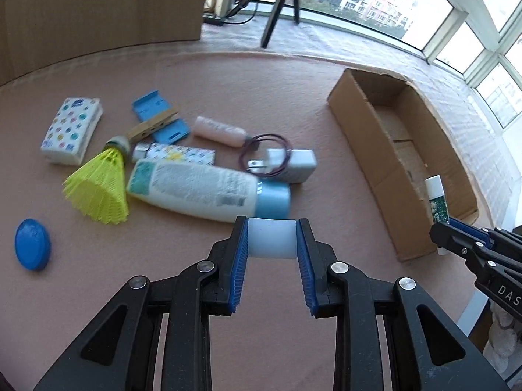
[request] If a robot asked for the rightmost of the white lotion bottle seen at (202,191) and the yellow shuttlecock seen at (88,196) picked the white lotion bottle seen at (202,191), did it make a mistake?
[reply] No
[request] If the image were spun half a turn in its own plane, would the yellow shuttlecock seen at (88,196) lie to the left or right of the white lotion bottle seen at (202,191)?
[reply] Right
[request] If we cropped this photo down to only its left half, would the green glue stick seen at (435,192) still be in it?
[reply] No
[request] If the blue cap seen at (272,204) and the green glue stick seen at (435,192) got mixed up and traded places, where would the blue cap seen at (272,204) sit relative to the green glue stick seen at (435,192) afterward, right or left?
[reply] Right
